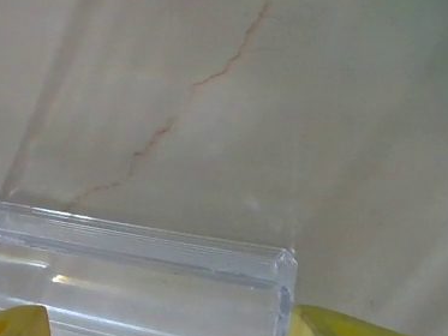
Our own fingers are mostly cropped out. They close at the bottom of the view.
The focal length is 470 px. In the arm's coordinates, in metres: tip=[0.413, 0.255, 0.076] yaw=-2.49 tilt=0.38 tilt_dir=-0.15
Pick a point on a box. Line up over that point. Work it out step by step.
Box: at (105, 323)
Where the gripper would land: (217, 233)
Gap right in the image ≈ -0.039 m
Gap up in the image ≈ -0.038 m
Image right, in the arm's axes = (cos(yaw), sin(yaw)) = (cos(-2.49), sin(-2.49)) = (-0.795, -0.606)
Image up, in the arm's axes = (-sin(yaw), cos(yaw)) = (0.606, -0.795)
Move = gap right × image right + gap up × image up = -0.039 × (-0.795, -0.606) + (-0.038) × (0.606, -0.795) = (0.008, 0.054) m
New position = tip + move = (0.413, 0.255) + (0.008, 0.054) = (0.421, 0.309) m
Distance to move = √(0.008² + 0.054²) = 0.055 m
Lined up before moving (within 0.02 m)? 0.055 ≥ 0.02, so no
